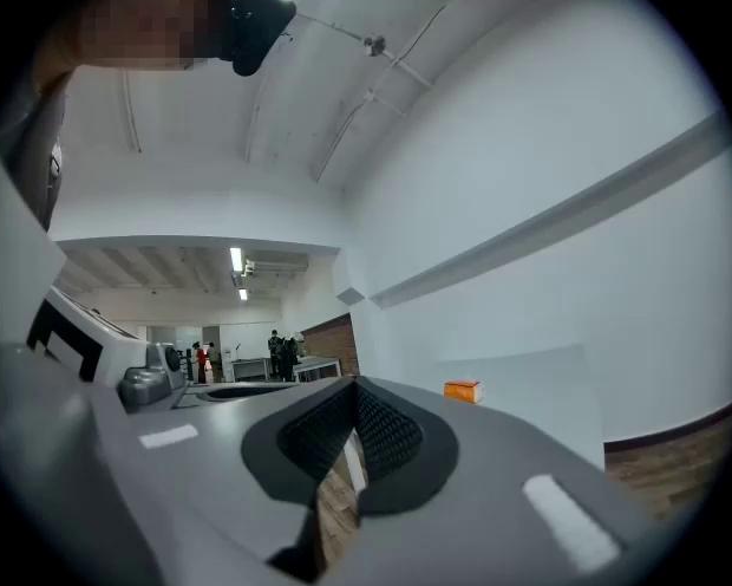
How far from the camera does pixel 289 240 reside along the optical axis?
3.540 ft

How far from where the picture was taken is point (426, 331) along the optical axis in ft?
2.881

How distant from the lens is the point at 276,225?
3.442 ft

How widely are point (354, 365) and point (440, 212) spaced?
1.477m

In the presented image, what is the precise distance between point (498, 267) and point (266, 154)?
60.28 inches

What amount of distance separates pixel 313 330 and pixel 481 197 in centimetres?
231.6

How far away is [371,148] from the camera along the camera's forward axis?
96.8cm

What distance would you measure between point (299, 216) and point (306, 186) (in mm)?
287

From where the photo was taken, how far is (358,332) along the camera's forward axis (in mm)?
1243

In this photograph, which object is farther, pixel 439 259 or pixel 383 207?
pixel 383 207

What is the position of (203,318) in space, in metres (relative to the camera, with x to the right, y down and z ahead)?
(-3.382, 0.547, 2.895)

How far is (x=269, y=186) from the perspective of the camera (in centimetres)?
105.3

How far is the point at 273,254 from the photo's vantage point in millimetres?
2317

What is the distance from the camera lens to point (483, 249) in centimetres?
58.5

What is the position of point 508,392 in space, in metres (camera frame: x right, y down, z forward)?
(0.558, 0.392, 0.536)

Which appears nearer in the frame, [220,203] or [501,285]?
[501,285]

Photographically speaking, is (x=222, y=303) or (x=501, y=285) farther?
(x=222, y=303)

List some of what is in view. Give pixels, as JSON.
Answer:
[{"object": "box", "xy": [462, 391]}]
